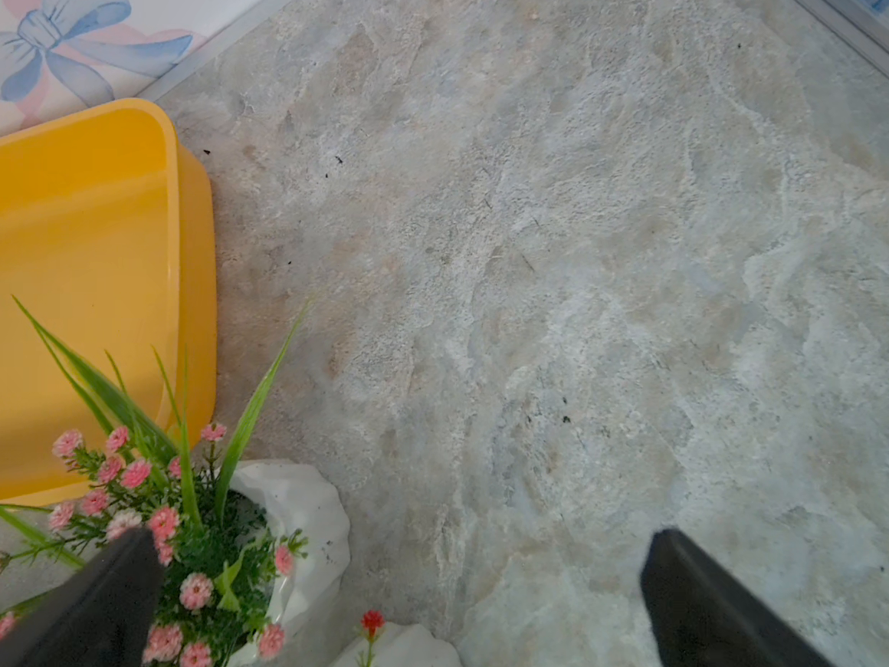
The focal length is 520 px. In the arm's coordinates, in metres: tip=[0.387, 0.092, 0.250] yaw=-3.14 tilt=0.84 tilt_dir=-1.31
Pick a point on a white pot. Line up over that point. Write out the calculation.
White pot: at (417, 657)
Spot straight below the gripper: (517, 492)
Offset right in the image: about -0.050 m
Offset up in the image: about -0.072 m
Image right, in the arm's axes = (cos(yaw), sin(yaw)) = (cos(-3.14), sin(-3.14)) = (-1.000, -0.002)
Image up, in the arm's axes = (-sin(yaw), cos(yaw)) = (0.002, -1.000)
Move = offset right * image right + offset up * image up = -0.050 * (-1.000, -0.002) + (-0.072) * (0.002, -1.000) = (0.050, 0.072) m
New position = tip + move = (0.387, 0.092) + (0.050, 0.072) = (0.437, 0.164) m
Length of the move = sqrt(0.050^2 + 0.072^2) = 0.088 m
Lined up to begin with (within 0.02 m)? 0.088 >= 0.02, so no
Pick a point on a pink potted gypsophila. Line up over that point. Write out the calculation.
Pink potted gypsophila: at (227, 510)
Spot straight below the gripper: (517, 492)
Offset right in the image: about -0.135 m
Offset up in the image: about -0.007 m
Image right, in the arm's axes = (cos(yaw), sin(yaw)) = (cos(-3.14), sin(-3.14)) = (-1.000, -0.002)
Image up, in the arm's axes = (-sin(yaw), cos(yaw)) = (0.002, -1.000)
Move = offset right * image right + offset up * image up = -0.135 * (-1.000, -0.002) + (-0.007) * (0.002, -1.000) = (0.135, 0.007) m
New position = tip + move = (0.387, 0.092) + (0.135, 0.007) = (0.522, 0.099) m
Length of the move = sqrt(0.135^2 + 0.007^2) = 0.135 m
Lined up to begin with (within 0.02 m)? 0.135 >= 0.02, so no
